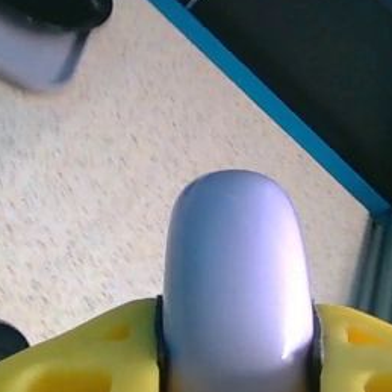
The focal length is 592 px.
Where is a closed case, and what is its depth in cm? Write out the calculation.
Location: (236, 321)
Endpoints: (162, 328), (316, 328)
Size in pixels = 316 - 162 = 154 px
Physical size ~ 2.0 cm
Distance = focal length * physical size / size in pixels = 592 * 2.0 / 154 = 7.7 cm
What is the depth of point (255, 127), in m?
0.65
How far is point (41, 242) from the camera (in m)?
0.38
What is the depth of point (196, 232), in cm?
7.8
